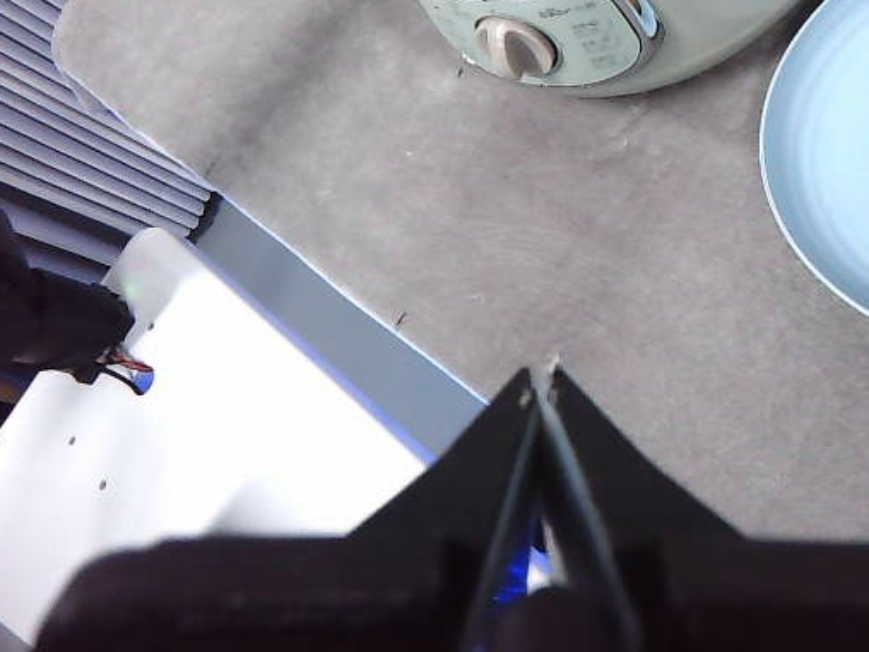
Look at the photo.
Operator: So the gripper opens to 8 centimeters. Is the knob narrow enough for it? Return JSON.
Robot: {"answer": true}
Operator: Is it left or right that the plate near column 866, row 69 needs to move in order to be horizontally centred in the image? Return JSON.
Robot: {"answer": "left"}
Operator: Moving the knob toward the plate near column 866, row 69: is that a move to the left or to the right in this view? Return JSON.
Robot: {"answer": "right"}
